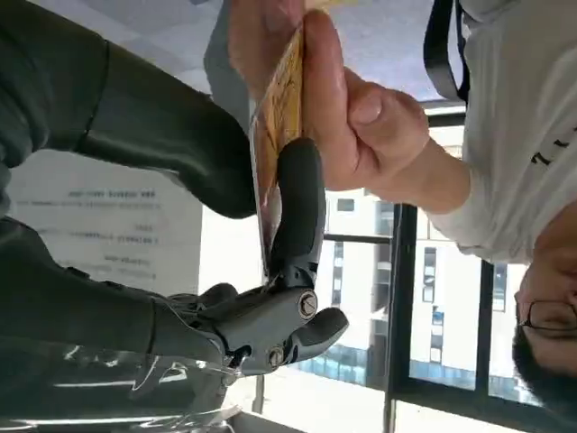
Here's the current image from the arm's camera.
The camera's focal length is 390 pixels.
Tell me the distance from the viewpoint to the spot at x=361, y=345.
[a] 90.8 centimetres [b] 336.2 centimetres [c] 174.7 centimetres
b
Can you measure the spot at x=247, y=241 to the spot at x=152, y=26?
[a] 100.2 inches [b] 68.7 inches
b
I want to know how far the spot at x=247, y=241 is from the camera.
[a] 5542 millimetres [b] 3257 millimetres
b
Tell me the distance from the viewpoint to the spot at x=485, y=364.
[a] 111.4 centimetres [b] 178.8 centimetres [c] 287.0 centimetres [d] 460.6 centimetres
c
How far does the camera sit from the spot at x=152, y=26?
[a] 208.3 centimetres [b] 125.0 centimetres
a
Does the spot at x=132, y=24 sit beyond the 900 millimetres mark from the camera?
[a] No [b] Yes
b
